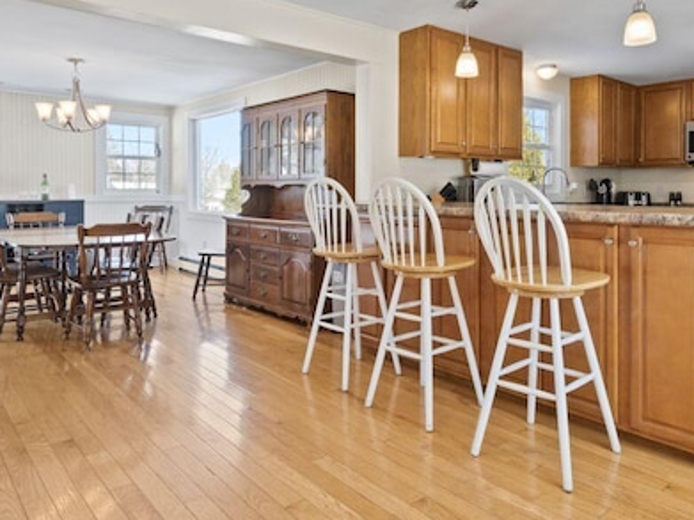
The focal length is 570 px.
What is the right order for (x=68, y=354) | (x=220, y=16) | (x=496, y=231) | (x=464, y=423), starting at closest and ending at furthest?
(x=496, y=231) < (x=464, y=423) < (x=220, y=16) < (x=68, y=354)

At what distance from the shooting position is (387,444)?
8.04 ft

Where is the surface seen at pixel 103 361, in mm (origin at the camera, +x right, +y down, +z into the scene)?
(-1508, 623, 3829)

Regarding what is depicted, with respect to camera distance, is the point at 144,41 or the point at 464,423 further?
the point at 144,41

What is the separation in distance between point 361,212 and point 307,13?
4.51ft

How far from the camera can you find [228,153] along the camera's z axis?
722 centimetres

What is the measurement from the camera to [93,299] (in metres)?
4.39

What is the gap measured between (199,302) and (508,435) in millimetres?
3893

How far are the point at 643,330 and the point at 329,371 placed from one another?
183 cm

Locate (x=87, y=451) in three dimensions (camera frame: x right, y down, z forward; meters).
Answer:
(-1.04, 0.77, 2.52)

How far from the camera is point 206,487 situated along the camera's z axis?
7.15 feet

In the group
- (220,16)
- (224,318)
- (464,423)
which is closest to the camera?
(464,423)

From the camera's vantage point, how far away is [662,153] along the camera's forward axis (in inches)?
221

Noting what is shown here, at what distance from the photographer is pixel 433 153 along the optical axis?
402 cm

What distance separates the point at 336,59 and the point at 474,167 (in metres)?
1.51

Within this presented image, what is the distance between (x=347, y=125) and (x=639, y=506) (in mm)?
3647

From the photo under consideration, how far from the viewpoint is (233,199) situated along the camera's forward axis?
716 centimetres

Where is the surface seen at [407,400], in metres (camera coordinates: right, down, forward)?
(0.32, 0.71, 2.94)

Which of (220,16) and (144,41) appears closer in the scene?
(220,16)

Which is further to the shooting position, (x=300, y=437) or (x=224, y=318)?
(x=224, y=318)

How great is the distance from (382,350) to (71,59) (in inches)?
168

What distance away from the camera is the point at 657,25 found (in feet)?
12.2

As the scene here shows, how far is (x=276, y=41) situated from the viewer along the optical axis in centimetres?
358
